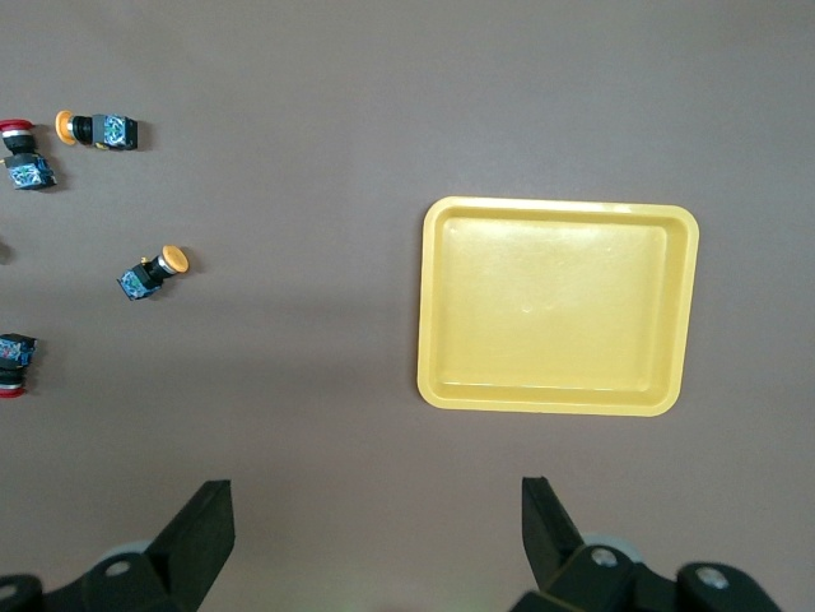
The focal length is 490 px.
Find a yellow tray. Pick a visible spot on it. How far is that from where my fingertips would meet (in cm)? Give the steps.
Where the fingertips would meet: at (377, 487), depth ≈ 16.4 cm
Yellow tray: at (555, 302), depth ≈ 63.3 cm
Forward = object depth − fingertip depth = 63.3 − 16.4 = 46.9 cm
Right of the fingertips ≈ 19.8 cm
Down from the fingertips ≈ -6.7 cm
Straight-line distance = √(forward² + right² + down²) = √(46.9² + 19.8² + (-6.7)²) = 51.3 cm
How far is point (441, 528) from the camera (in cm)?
68.2
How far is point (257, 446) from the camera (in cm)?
66.8
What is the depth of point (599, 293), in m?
0.631
